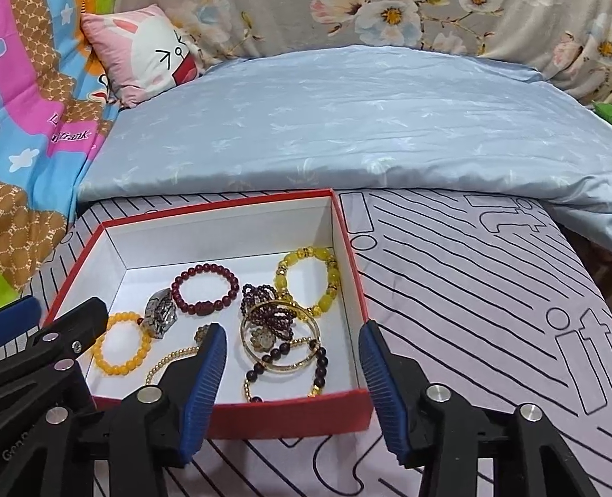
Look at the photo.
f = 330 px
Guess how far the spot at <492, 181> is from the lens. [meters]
approx. 0.358 m
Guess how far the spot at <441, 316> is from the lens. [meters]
approx. 0.244 m
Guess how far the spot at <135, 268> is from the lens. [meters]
approx. 0.318 m
